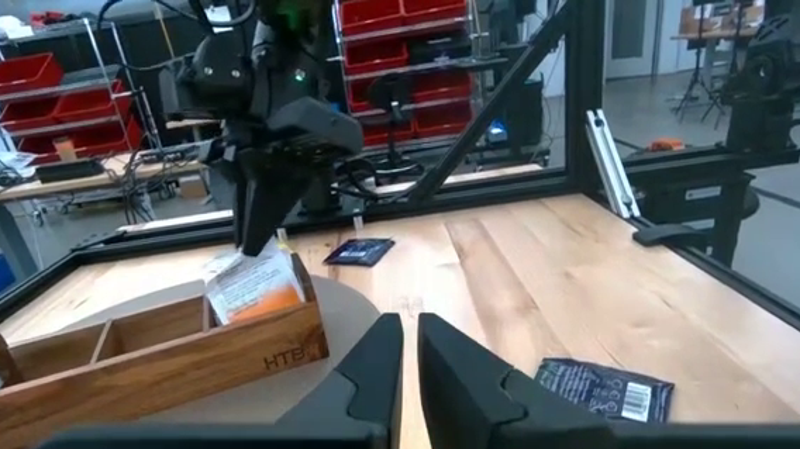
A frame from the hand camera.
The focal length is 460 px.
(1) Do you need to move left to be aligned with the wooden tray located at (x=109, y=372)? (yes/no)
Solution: yes
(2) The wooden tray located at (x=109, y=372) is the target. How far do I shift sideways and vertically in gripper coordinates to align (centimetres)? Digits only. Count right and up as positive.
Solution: (-18.6, -12.2)
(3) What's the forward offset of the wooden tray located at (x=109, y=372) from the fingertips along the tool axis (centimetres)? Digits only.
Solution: 16.4
